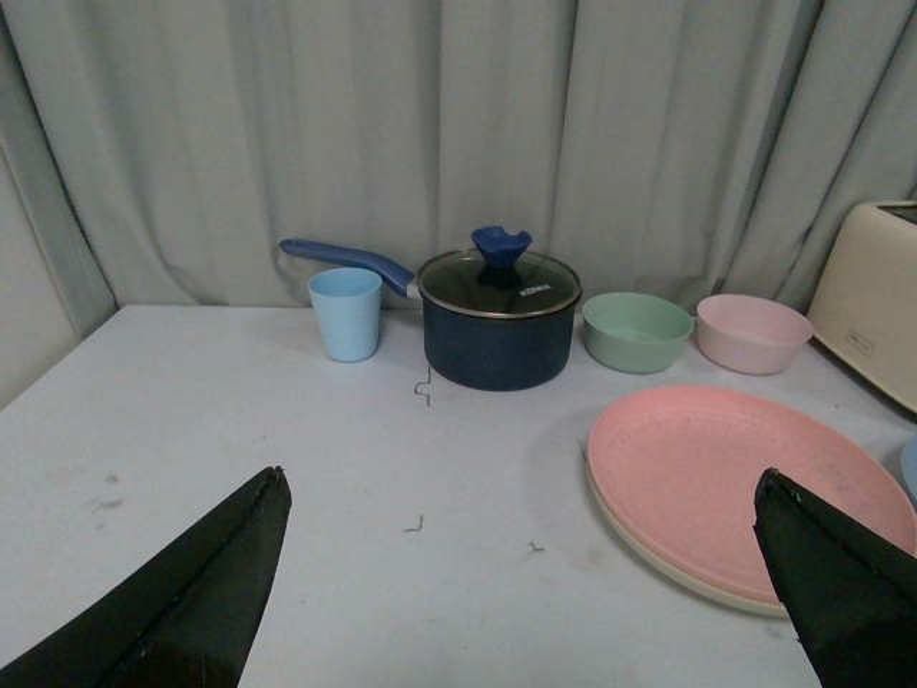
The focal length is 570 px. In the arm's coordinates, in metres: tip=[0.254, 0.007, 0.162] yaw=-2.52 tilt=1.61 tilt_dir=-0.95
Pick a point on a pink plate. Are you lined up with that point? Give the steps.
Pink plate: pixel (744, 473)
Going straight down, the gripper lands: below the image
Offset right in the image ≈ 0.237 m
Offset up in the image ≈ 0.286 m
Image right, in the arm's axes = (cos(yaw), sin(yaw)) = (cos(-2.52), sin(-2.52)) = (-0.813, -0.582)
Image up, in the arm's axes = (-sin(yaw), cos(yaw)) = (0.582, -0.813)
Move = offset right × image right + offset up × image up = 0.237 × (-0.813, -0.582) + 0.286 × (0.582, -0.813) = (-0.026, -0.370) m
Goal = tip + move = (0.254, 0.007) + (-0.026, -0.370) = (0.228, -0.363) m
Length of the move = √((-0.026)² + (-0.370)²) = 0.371 m
Lined up (within 0.02 m)? 0.371 ≥ 0.02, so no
